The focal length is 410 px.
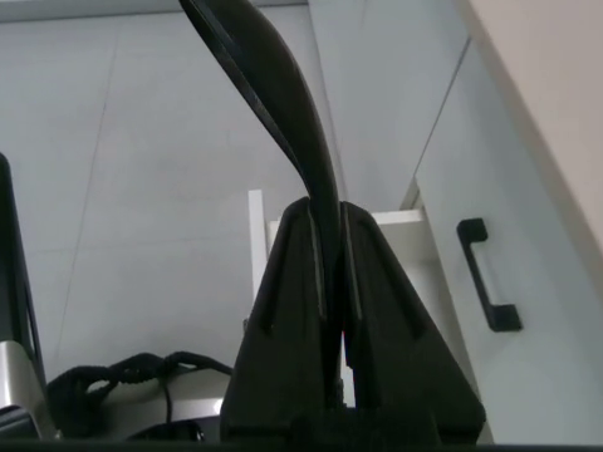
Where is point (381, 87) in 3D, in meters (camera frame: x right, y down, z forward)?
(0.120, -0.210, 0.619)

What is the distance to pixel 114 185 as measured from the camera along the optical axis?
47.79 inches

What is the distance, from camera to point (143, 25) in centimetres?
156.4

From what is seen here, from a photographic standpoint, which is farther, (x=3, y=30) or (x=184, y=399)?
(x=3, y=30)

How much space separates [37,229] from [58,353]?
386 mm

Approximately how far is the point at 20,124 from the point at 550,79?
1563 millimetres

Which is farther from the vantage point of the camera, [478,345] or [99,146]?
[99,146]

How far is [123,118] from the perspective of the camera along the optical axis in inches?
52.70

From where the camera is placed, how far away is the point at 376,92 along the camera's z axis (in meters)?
0.659

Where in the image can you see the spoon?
[273, 101]

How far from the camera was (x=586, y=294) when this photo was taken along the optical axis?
230mm

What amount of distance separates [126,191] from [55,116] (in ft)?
1.454

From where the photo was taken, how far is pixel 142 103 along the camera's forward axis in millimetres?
1365

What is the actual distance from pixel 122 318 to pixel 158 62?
93.4 centimetres

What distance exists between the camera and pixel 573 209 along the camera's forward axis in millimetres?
246

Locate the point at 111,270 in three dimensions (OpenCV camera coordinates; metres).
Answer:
(-0.510, 0.119, 1.086)

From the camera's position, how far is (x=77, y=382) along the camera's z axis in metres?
0.712

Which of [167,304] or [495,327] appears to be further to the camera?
[167,304]
